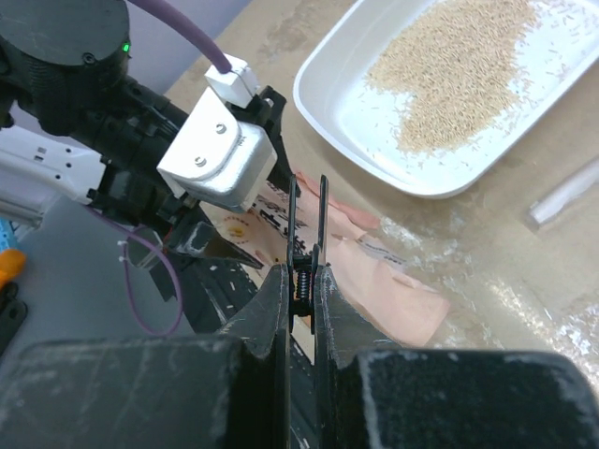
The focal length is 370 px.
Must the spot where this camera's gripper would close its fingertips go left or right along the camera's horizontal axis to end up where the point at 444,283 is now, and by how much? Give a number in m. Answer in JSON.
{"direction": "right", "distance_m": 0.154}

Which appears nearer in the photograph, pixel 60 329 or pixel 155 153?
pixel 155 153

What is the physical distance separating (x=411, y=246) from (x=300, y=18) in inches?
17.57

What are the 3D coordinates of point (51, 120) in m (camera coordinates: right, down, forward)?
(-0.151, -0.065, 0.214)

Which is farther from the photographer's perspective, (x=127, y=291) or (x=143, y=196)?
(x=127, y=291)

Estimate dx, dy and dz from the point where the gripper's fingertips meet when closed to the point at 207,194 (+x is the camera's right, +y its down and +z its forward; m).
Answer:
(-0.048, -0.036, 0.032)

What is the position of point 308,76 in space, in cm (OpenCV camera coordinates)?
(0.2, -20.3, 48.4)

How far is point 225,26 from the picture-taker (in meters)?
0.717

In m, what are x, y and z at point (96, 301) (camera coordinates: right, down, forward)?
(-0.349, 0.119, 0.606)

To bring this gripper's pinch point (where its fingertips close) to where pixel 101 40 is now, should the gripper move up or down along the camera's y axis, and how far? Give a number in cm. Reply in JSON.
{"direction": "up", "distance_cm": 10.5}

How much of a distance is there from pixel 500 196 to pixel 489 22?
0.797 feet

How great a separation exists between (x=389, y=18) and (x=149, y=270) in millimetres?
519

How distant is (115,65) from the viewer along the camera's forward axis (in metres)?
0.179

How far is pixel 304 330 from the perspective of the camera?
457 mm

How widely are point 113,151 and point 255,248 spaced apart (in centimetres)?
19.1

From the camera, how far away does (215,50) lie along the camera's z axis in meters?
0.160

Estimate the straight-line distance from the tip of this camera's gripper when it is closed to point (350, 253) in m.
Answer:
0.149

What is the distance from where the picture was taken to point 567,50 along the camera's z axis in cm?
42.6

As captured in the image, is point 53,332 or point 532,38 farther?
point 53,332

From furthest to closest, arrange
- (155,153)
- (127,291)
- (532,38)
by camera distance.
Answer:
1. (127,291)
2. (532,38)
3. (155,153)

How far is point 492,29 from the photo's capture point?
0.472m

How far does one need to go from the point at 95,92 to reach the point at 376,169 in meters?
0.276

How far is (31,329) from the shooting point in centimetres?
65.0

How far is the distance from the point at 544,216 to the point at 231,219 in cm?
31.6

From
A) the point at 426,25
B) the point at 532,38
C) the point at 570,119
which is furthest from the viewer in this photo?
the point at 426,25

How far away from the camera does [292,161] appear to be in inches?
21.28

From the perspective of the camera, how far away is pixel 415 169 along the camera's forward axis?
46.0 cm
